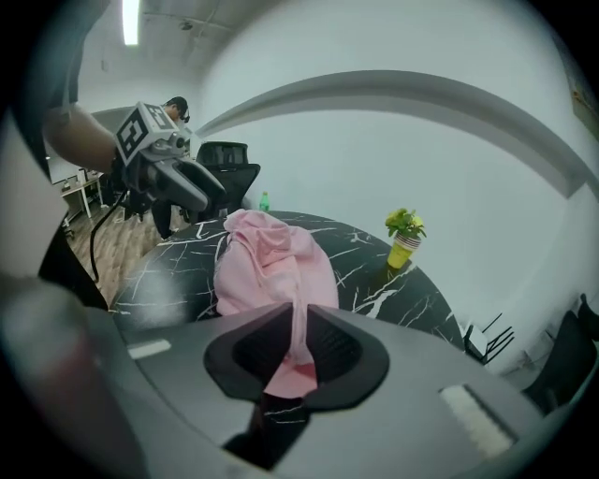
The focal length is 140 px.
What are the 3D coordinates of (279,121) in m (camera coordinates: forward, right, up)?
(1.004, -0.207, 0.979)

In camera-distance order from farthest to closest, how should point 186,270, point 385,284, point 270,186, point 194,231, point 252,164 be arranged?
point 270,186 → point 252,164 → point 194,231 → point 385,284 → point 186,270

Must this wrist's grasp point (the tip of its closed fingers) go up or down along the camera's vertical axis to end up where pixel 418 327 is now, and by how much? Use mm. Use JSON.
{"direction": "down", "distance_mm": 132}

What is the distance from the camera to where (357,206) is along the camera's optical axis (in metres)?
0.816

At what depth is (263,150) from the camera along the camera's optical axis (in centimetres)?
121.8

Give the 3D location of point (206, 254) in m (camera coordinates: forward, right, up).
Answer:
(0.303, -0.237, -0.047)

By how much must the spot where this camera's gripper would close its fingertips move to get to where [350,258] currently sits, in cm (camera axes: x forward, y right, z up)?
(28.3, 14.1, -1.3)

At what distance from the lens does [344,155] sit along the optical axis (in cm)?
77.2

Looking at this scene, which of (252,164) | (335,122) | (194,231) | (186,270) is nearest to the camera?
(186,270)

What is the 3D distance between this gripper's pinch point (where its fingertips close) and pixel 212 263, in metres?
0.267

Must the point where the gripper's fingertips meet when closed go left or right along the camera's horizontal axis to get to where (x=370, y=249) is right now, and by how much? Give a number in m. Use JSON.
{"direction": "right", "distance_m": 0.233}

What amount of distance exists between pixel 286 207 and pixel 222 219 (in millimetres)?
778

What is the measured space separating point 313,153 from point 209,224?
0.815 meters

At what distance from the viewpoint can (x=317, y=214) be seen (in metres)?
1.026

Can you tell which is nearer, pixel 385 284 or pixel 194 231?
pixel 385 284

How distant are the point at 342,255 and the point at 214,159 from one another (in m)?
0.882

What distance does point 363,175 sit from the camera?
74.0 cm

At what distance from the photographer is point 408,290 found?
11.74 inches

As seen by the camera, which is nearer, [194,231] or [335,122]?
[194,231]

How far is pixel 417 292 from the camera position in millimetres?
293

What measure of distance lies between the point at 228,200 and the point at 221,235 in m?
0.782

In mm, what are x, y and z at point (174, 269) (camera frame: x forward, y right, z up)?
(239, -280, -75)

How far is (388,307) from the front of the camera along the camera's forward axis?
251 mm

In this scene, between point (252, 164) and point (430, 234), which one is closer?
point (430, 234)

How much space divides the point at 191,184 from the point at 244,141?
1.678 meters

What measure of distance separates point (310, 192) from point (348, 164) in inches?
13.45

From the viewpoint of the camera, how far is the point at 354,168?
2.499 ft
